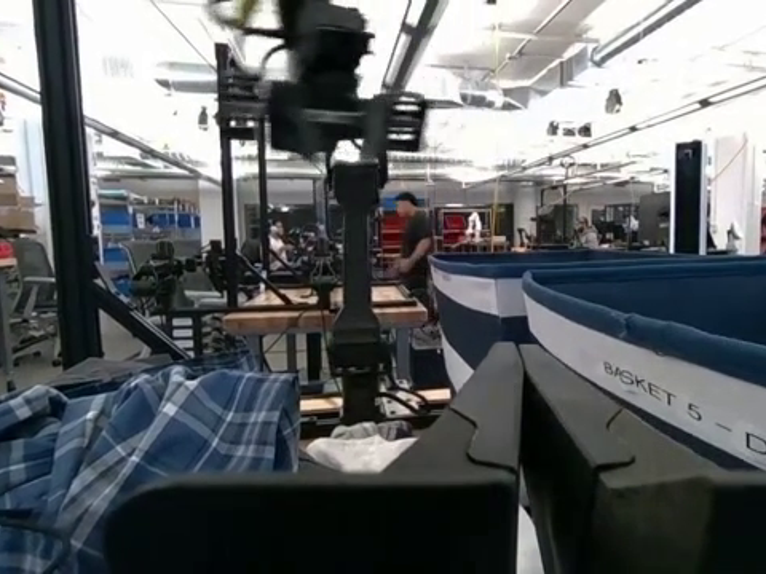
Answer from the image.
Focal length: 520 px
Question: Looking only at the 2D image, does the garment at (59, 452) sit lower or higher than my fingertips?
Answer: lower

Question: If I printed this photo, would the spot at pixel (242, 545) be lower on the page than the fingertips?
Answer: yes

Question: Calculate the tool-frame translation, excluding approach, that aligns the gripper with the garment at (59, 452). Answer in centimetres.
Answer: 20.6 centimetres to the left and 10.9 centimetres down

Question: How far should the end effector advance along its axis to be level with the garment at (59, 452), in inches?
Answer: 4.3 inches

